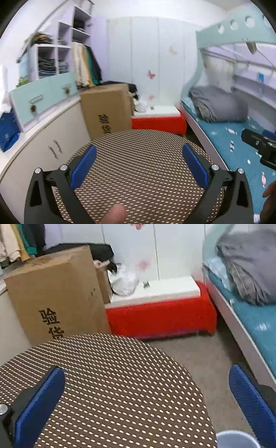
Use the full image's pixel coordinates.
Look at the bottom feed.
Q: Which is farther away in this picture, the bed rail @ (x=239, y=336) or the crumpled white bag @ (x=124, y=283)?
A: The crumpled white bag, by depth.
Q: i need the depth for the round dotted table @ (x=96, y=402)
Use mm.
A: Estimated at 371 millimetres.
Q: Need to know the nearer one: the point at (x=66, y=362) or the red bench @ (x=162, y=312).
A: The point at (x=66, y=362) is nearer.
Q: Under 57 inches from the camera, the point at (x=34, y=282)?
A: Yes
